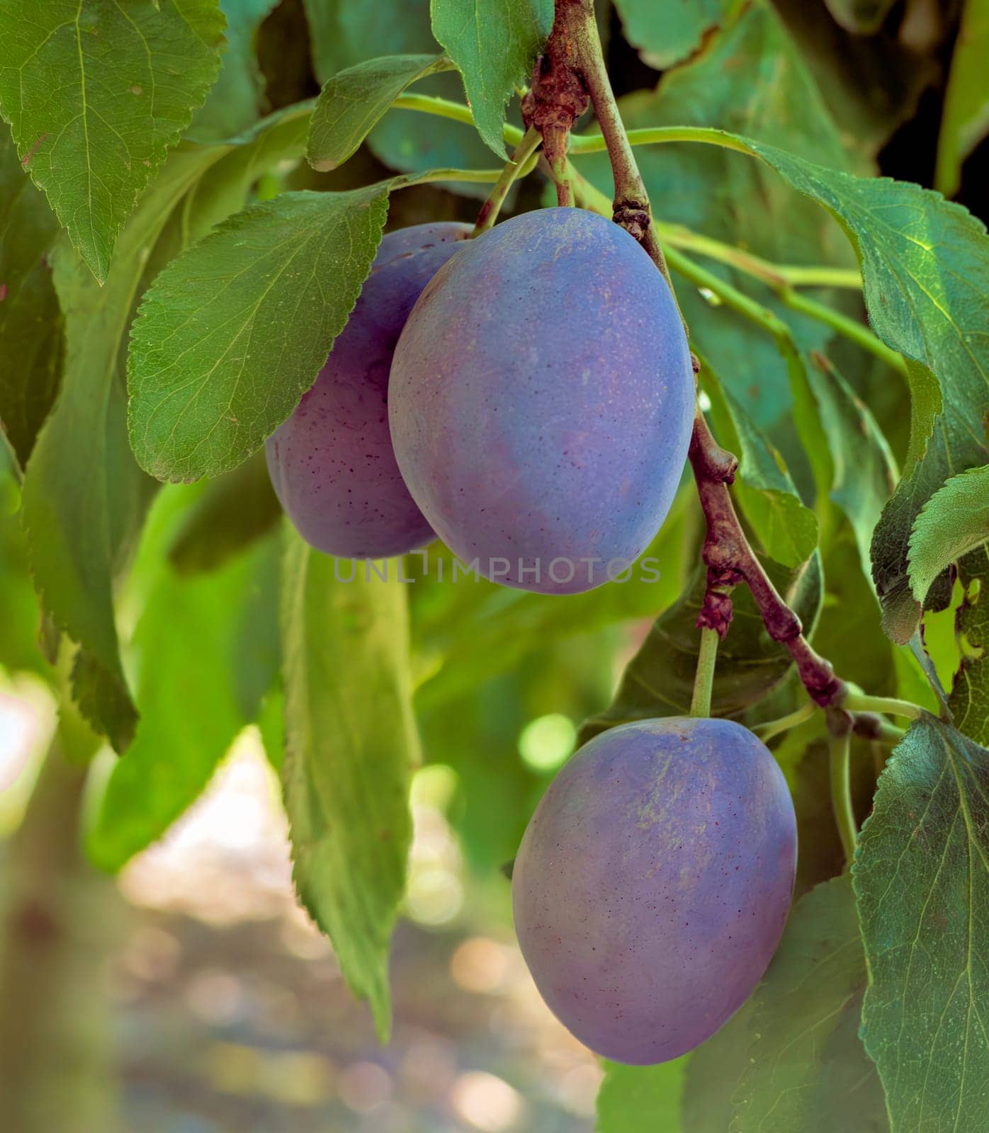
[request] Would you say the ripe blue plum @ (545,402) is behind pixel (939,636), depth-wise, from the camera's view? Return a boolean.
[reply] False
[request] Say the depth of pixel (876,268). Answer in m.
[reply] Looks like 0.296 m.
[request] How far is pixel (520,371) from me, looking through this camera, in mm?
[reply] Maybe 269 mm.
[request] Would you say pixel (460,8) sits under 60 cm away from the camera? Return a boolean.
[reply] True
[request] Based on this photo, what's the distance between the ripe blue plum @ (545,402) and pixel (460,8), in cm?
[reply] Around 6.4 cm.
